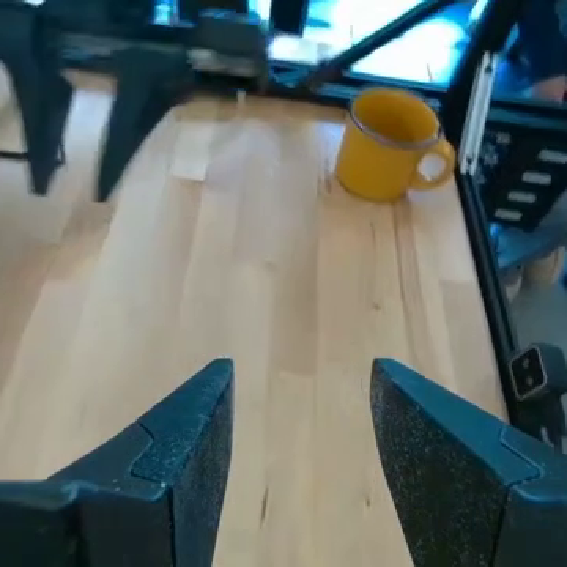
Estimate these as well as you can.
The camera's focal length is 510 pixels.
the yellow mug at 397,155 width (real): 13.6cm.
